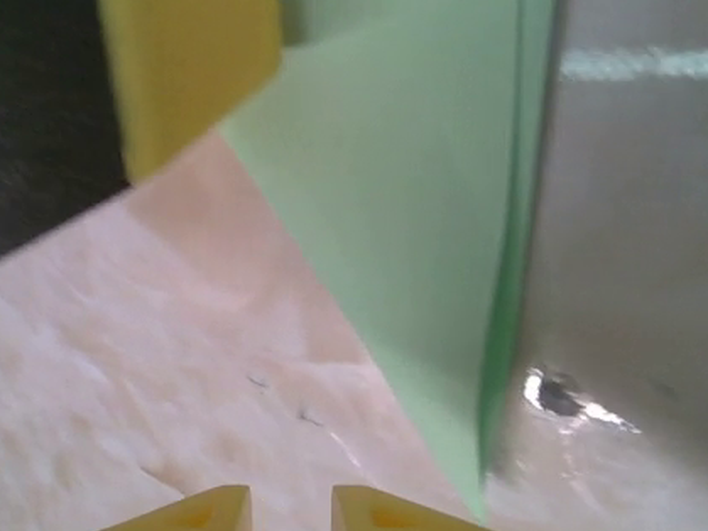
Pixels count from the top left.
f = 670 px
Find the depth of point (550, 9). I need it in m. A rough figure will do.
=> Roughly 0.10 meters from the viewpoint.
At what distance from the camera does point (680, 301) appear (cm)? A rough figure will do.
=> Close to 10 centimeters.
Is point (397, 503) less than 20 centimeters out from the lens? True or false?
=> True
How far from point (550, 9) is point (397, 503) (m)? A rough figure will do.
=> 0.07 meters or so.
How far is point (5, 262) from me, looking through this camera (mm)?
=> 202 millimeters from the camera.
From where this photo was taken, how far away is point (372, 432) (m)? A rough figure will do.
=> Somewhere near 0.13 meters.
